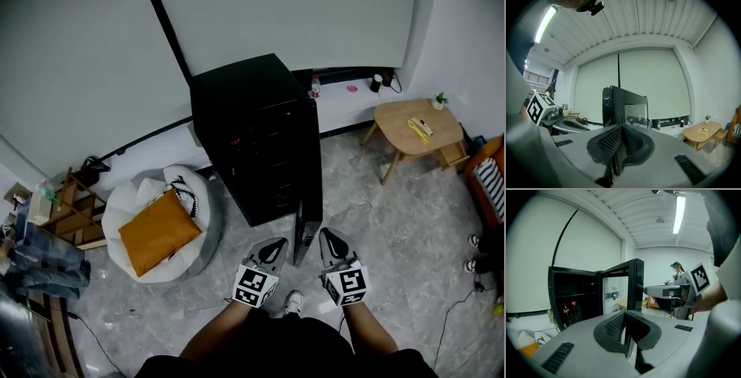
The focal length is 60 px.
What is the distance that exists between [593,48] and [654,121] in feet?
8.709

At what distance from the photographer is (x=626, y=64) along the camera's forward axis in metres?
1.353

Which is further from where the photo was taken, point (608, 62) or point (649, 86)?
point (608, 62)

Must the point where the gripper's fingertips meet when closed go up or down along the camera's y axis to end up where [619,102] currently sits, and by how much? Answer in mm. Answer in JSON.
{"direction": "up", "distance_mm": 38}

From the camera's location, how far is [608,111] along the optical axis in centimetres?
11.3

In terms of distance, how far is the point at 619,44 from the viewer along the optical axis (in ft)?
4.075

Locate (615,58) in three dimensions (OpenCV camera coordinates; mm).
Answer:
(-225, -1077, 1421)

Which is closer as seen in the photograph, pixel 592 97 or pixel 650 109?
pixel 650 109

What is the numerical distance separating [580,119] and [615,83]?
156.9 centimetres

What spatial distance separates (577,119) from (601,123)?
0.774m

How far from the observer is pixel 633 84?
1268 mm

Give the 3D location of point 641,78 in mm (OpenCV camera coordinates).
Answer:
(429, -408, 1235)

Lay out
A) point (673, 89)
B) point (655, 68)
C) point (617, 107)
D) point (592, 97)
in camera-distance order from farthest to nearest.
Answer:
point (592, 97), point (655, 68), point (673, 89), point (617, 107)

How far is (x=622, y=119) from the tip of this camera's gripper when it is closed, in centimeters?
1.9

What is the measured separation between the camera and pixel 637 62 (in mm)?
1295

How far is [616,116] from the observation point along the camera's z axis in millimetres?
113

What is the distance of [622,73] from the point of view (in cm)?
134.9

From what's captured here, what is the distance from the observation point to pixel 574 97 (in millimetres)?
1594

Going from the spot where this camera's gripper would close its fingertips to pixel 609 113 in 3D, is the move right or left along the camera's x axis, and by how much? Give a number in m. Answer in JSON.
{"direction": "left", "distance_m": 0.022}

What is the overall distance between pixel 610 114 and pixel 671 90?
1.471 m

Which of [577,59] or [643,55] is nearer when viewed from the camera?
[643,55]

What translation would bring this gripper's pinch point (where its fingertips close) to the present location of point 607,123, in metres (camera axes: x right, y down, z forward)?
(-0.027, 0.007, 0.006)

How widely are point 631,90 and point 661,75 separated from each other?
0.816 m

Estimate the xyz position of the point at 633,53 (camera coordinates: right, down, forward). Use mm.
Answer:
(302, -1224, 1345)

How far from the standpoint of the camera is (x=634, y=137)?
0.074 meters

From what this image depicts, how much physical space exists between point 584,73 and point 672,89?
259.4cm

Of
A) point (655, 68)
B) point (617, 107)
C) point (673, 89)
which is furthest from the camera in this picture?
point (655, 68)
